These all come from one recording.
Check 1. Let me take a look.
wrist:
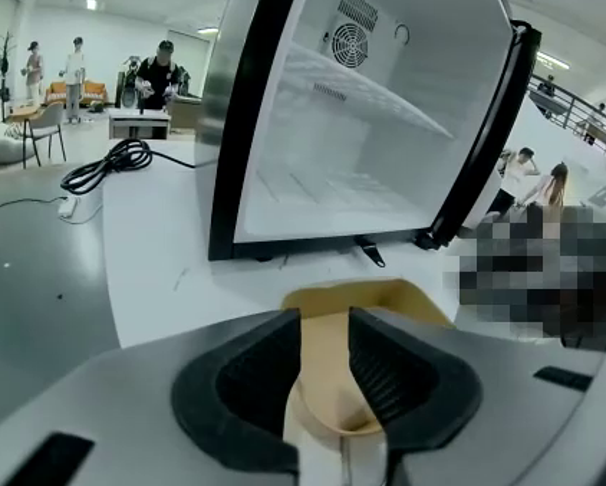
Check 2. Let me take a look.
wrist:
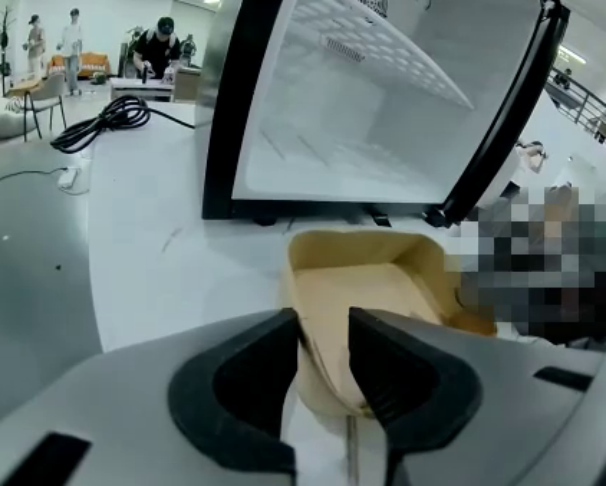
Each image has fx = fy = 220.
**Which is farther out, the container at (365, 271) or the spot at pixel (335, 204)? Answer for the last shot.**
The spot at pixel (335, 204)

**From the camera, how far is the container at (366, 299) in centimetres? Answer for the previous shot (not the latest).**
~22.4 centimetres

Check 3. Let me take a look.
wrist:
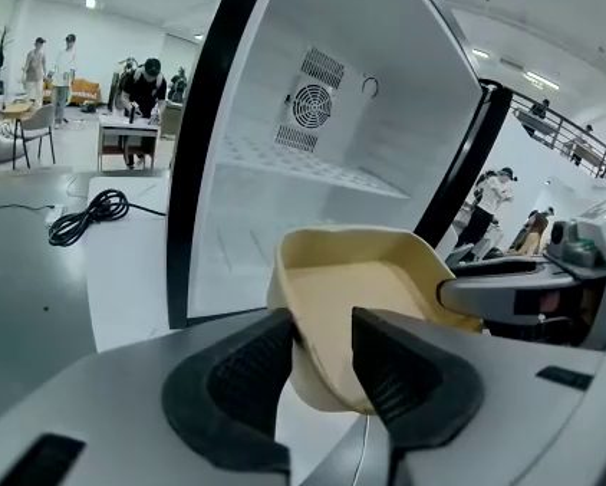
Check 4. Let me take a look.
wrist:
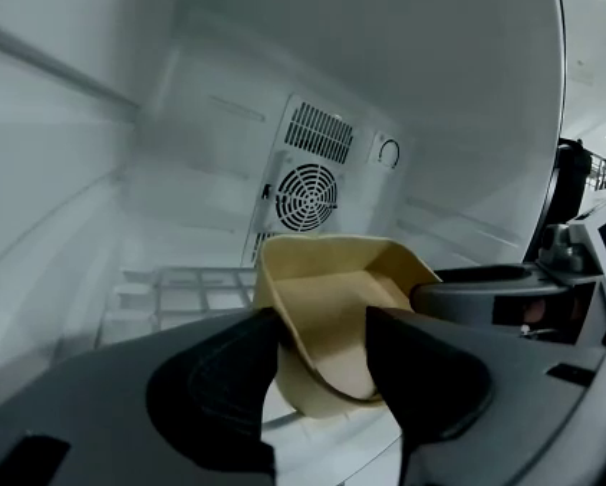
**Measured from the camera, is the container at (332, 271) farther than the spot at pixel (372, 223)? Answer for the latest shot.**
No

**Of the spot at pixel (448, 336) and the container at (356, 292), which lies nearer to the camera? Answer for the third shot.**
The spot at pixel (448, 336)

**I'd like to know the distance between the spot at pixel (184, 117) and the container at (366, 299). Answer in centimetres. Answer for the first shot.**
~461.0 centimetres

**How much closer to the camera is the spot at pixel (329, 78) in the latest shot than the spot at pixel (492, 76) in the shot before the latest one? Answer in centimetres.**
275.6 centimetres

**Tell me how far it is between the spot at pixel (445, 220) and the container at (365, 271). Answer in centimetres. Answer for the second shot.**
~29.4 centimetres

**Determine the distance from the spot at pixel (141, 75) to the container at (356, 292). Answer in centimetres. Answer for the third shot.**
~292.5 centimetres

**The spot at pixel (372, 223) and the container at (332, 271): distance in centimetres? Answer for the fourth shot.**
~20.3 centimetres

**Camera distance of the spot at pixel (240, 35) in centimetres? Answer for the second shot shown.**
~8.4 centimetres

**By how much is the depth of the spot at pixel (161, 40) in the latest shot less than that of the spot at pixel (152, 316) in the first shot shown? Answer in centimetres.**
6.6 centimetres

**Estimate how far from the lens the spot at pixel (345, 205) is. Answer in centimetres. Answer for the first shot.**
~32.1 centimetres

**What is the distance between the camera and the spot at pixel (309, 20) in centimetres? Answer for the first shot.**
~23.5 centimetres

